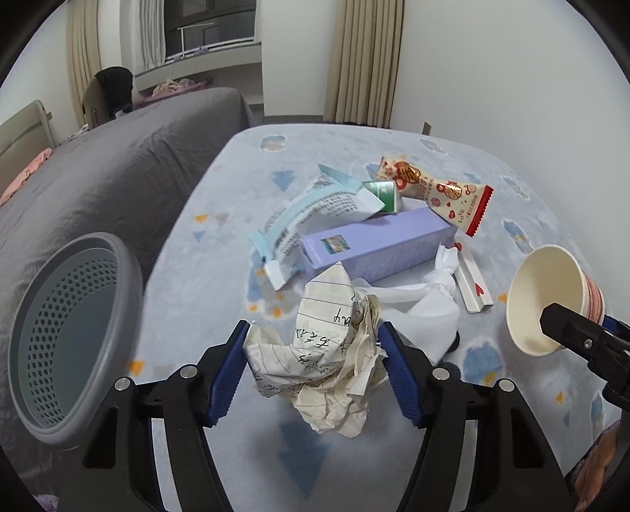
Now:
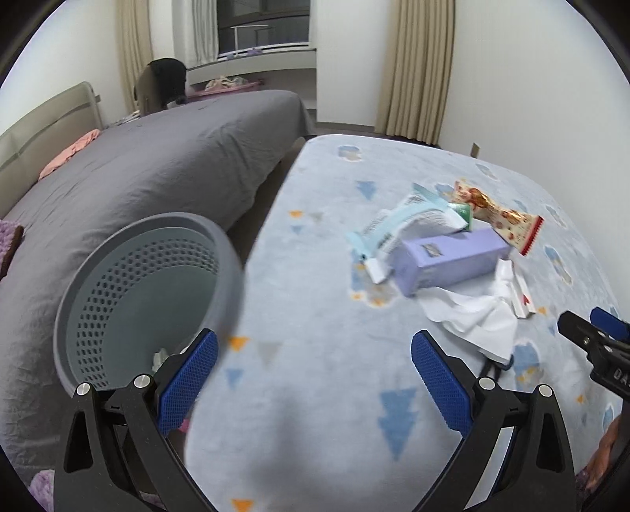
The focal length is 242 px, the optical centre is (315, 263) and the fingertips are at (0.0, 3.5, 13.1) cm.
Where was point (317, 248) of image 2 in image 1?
[215, 255]
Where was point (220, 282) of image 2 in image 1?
[116, 305]
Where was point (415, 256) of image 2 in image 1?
[312, 254]
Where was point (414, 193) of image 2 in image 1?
[321, 176]
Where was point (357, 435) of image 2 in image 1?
[255, 472]
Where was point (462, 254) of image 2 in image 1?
[378, 244]
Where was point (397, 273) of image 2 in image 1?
[302, 275]
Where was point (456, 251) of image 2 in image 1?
[371, 241]
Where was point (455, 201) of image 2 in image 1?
[379, 180]
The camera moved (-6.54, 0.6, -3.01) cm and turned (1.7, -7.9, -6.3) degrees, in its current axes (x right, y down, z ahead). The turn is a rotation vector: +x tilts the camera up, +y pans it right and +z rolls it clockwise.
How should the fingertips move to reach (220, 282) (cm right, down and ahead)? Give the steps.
Match in image 1: (116, 305)
Lens distortion: too large to triangulate
Estimated depth ≈ 20.0 cm
Right of the camera ≈ -8.3 cm
Down from the camera ≈ 1.6 cm
From the fingertips = (right, down, depth) − fingertips = (-8.3, 1.6, 20.0) − (0.0, 3.5, 13.1) = (-8.3, -1.9, 6.9) cm
Would closing now pinch that exact spot? no
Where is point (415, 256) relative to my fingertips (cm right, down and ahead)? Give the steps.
Match in image 1: (312, 254)
Lens distortion: too large to triangulate
Estimated depth ≈ 19.3 cm
Right of the camera ≈ 8.5 cm
Down from the camera ≈ -0.6 cm
From the fingertips = (right, down, depth) − fingertips = (8.5, -0.6, 19.3) − (0.0, 3.5, 13.1) = (8.5, -4.1, 6.2) cm
Would closing now pinch that exact spot? no
